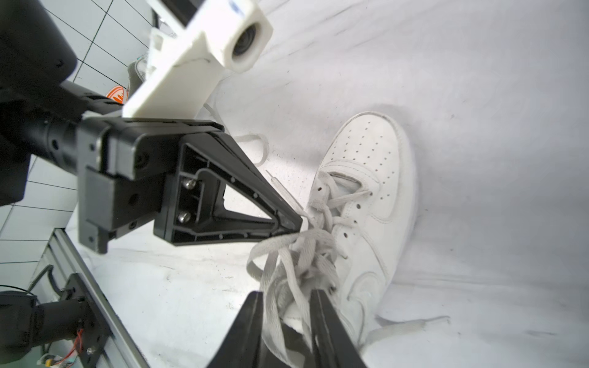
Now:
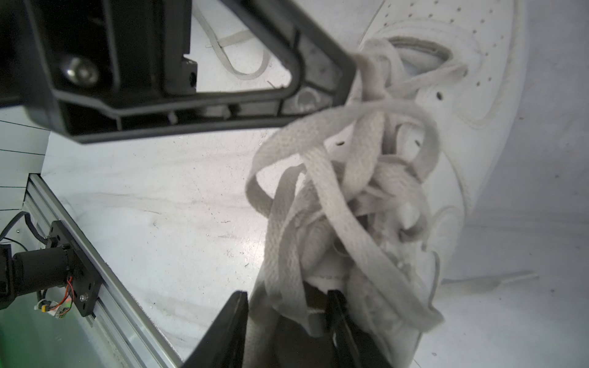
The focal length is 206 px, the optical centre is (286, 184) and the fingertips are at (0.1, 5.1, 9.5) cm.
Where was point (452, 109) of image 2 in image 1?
[367, 213]
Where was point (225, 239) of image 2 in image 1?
[228, 293]
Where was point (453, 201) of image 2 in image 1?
[372, 268]
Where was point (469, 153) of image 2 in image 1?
[381, 237]
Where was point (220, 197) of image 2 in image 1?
[225, 257]
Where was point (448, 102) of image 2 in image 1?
[364, 209]
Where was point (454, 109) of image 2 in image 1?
[368, 213]
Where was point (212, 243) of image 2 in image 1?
[216, 296]
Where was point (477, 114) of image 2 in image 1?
[384, 215]
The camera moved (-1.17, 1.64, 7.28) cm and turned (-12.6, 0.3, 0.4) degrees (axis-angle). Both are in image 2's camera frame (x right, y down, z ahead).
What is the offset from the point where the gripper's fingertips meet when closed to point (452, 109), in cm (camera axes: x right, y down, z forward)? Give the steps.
Same point in image 1: (367, 213)
Lens distortion: small
Without the rotation = (367, 213) rotated by (12.6, -0.3, -0.4) degrees = (365, 167)
Shift in x = 365 - 452 = -87 px
Pixels from centre = 365 - 286 = 79 px
Depth = (focal length · move right - pixels from centre · move ahead) / shift = (206 · (-1.17) - 79 · 7.28) / (-87) = (-241.02 - 575.12) / (-87) = -816.14 / (-87) = 9.4 cm
Right of the camera ≈ 7.6 cm
Down from the camera ≈ -3.2 cm
Offset = (right, down, depth) - fingertips = (7.6, -3.2, 9.4) - (0.1, 5.1, 9.5) = (7.5, -8.3, -0.1) cm
Between the fingers? no
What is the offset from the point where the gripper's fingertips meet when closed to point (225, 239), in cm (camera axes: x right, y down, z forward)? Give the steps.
Same point in image 1: (228, 293)
Lens distortion: small
Without the rotation = (228, 293) rotated by (12.6, -0.3, -0.4) degrees = (232, 241)
Shift in x = 232 - 225 = 7 px, too small to triangulate
Depth by eye ≈ 22.8 cm
Right of the camera ≈ -6.7 cm
Down from the camera ≈ 5.7 cm
Offset = (right, down, depth) - fingertips = (-6.7, 5.7, 22.8) - (0.1, 5.1, 9.5) = (-6.8, 0.6, 13.3) cm
Between the fingers? no
